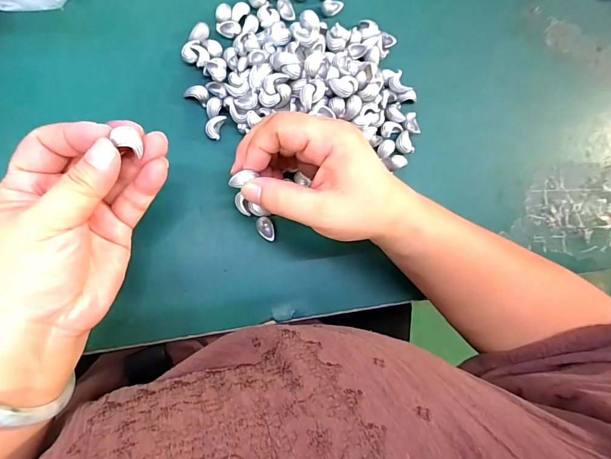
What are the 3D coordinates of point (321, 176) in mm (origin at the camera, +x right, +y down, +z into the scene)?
(9, -32, 233)

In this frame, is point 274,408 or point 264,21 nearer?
point 274,408

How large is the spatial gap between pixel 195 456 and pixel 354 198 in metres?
0.157

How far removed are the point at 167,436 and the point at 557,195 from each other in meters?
0.377

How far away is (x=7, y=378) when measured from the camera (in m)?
0.168

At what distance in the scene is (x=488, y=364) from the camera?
11.91 inches

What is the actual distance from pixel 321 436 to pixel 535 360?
0.608ft

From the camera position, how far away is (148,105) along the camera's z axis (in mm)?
293

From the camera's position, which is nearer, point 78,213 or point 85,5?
point 78,213

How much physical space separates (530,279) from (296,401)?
0.195 metres

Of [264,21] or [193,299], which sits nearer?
[193,299]

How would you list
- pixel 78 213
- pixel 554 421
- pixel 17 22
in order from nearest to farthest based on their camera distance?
pixel 78 213, pixel 554 421, pixel 17 22

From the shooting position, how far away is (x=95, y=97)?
0.285 meters

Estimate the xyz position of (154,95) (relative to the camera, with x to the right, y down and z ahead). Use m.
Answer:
(-0.124, -0.109, 0.295)

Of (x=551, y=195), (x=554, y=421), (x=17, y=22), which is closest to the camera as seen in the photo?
(x=554, y=421)

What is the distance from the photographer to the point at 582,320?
0.917 ft

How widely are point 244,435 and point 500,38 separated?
0.403 metres

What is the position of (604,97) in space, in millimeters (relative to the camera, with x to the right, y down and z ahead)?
(281, -126, 390)

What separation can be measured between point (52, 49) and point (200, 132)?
0.133 metres

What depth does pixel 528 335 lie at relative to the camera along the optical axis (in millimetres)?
277

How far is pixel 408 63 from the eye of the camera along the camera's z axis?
35.1 cm

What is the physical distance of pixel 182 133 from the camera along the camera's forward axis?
29.6 cm

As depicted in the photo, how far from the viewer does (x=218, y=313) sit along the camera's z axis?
28.8 cm
